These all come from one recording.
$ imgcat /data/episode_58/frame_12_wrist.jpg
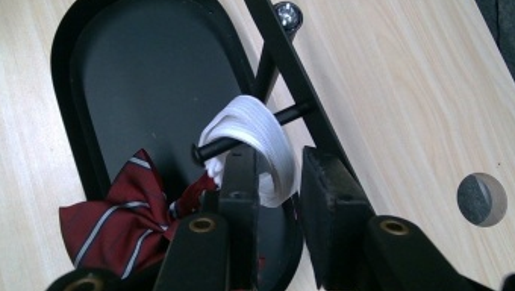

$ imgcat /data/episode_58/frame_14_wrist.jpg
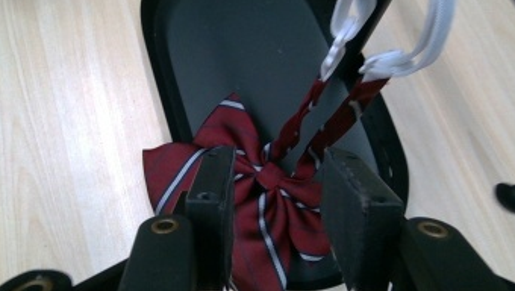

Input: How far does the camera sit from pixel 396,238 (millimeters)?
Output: ~71 millimetres
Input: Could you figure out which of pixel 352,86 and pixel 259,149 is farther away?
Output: Pixel 352,86
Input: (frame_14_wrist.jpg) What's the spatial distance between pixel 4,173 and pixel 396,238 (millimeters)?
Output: ~307 millimetres
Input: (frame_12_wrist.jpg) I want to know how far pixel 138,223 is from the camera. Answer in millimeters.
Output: ~245 millimetres
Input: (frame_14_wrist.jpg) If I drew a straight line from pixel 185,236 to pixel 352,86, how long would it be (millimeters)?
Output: ~235 millimetres
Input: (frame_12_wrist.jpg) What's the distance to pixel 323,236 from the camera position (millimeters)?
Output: ~77 millimetres
